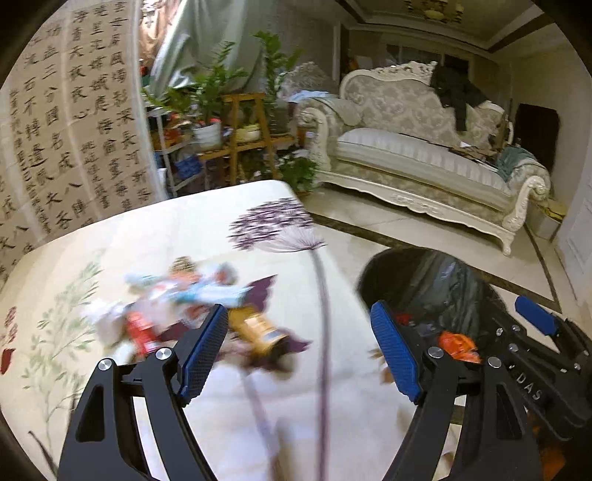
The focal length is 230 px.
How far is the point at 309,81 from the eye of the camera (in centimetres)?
272.1

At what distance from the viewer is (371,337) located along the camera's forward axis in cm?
17.2

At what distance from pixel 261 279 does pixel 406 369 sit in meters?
0.174

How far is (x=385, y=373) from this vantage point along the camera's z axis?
147mm

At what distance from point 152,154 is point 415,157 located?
1437 millimetres

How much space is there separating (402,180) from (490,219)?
0.693 meters

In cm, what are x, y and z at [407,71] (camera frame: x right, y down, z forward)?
(98.4, -160.5, 140.6)

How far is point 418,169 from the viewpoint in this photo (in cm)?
120.0

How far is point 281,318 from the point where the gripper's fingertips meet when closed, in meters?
0.066

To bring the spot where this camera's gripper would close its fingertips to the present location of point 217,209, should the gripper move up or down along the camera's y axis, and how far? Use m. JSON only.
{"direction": "up", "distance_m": 0.095}

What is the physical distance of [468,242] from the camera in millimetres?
1247

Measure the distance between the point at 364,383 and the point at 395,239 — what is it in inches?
49.38

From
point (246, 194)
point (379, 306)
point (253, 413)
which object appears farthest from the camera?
point (246, 194)

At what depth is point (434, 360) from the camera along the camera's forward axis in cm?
6.5

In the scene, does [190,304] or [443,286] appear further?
[443,286]

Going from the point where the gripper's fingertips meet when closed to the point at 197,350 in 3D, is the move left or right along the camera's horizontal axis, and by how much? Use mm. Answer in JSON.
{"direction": "left", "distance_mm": 39}

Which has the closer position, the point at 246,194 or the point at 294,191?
the point at 246,194

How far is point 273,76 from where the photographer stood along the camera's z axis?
967 millimetres

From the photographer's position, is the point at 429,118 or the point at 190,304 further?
the point at 429,118

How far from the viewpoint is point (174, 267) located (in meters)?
0.219

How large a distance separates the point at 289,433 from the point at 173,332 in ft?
0.430

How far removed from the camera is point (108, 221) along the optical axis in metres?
0.324

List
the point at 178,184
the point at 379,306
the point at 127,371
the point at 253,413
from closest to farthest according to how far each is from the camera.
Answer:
the point at 127,371
the point at 379,306
the point at 253,413
the point at 178,184

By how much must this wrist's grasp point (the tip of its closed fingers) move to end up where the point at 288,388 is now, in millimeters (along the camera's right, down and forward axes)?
(-8, 66, 12)

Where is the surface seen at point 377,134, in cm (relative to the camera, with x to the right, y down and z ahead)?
(53.4, -77.9, 134.3)

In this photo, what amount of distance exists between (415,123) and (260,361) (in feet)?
6.674

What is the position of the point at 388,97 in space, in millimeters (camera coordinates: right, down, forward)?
(773, -1300, 1527)
